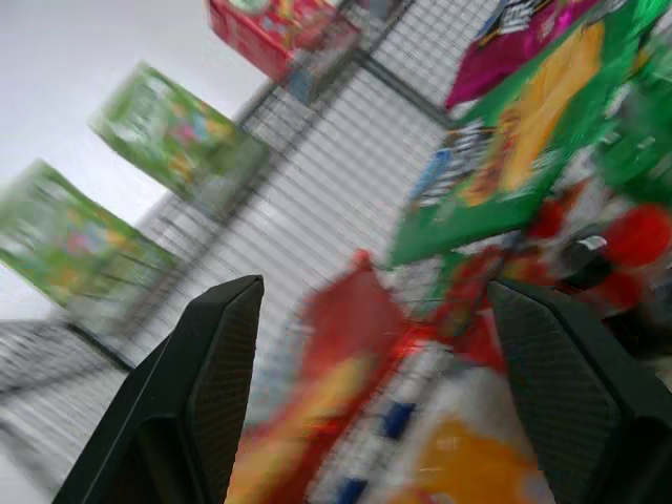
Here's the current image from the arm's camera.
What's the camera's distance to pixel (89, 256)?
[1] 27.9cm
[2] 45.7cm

[1] 27.9cm

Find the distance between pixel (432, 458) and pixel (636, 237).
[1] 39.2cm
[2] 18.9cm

[2] 18.9cm

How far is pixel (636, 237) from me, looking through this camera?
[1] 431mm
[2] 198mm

[2] 198mm

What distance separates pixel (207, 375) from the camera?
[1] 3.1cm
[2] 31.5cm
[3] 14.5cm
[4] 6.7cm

[4] 6.7cm

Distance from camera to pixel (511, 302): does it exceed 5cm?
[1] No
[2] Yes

[2] Yes

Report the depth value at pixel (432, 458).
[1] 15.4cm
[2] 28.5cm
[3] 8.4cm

[2] 28.5cm

